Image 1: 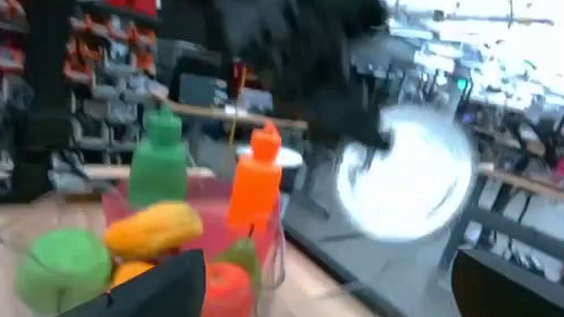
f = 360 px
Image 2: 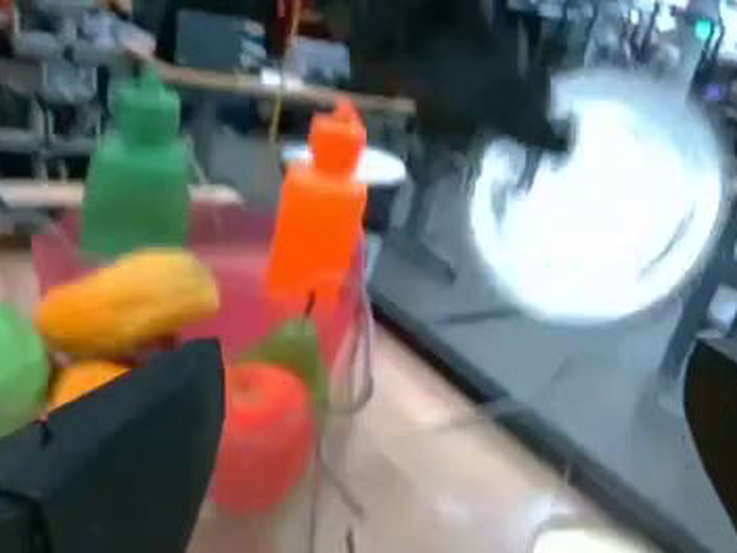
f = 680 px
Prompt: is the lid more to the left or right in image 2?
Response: left

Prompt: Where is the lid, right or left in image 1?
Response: left

